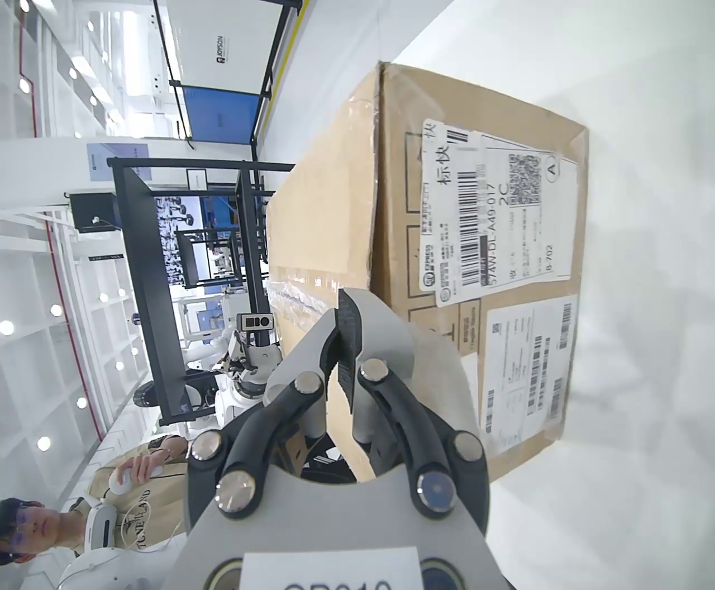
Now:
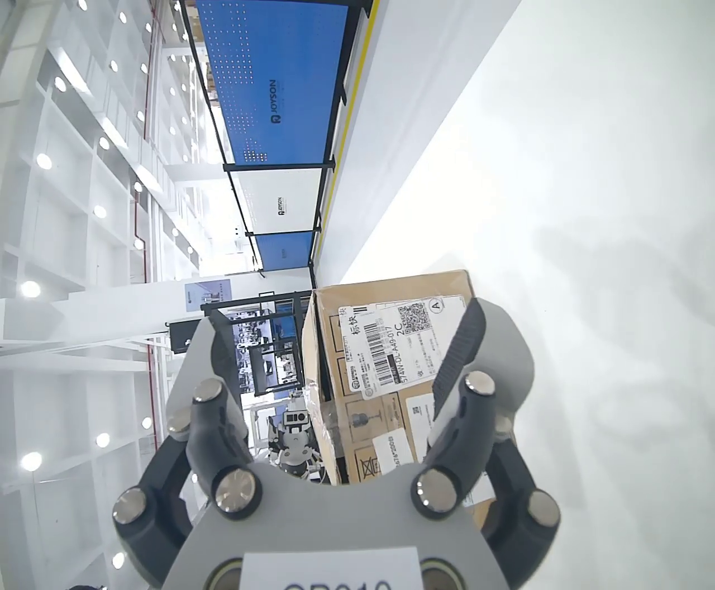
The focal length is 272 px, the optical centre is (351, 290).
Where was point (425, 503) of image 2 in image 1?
on the gripper
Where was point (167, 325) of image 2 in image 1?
[67, 196]
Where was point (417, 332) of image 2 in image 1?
[523, 205]
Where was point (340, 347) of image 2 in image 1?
[415, 204]
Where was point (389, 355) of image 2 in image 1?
[482, 236]
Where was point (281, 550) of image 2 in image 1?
on the gripper
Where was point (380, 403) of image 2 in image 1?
[456, 314]
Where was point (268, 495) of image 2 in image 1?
on the gripper
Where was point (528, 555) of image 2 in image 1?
on the gripper
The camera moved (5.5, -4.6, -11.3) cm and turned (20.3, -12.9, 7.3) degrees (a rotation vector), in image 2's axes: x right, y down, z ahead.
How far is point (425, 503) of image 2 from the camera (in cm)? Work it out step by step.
Match in image 1: it moves with the camera, so can't triangulate
Estimated depth ≈ 5.3 cm
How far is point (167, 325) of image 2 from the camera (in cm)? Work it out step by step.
Match in image 1: (67, 196)
Lens distortion: too large to triangulate
Estimated depth ≈ 363.3 cm
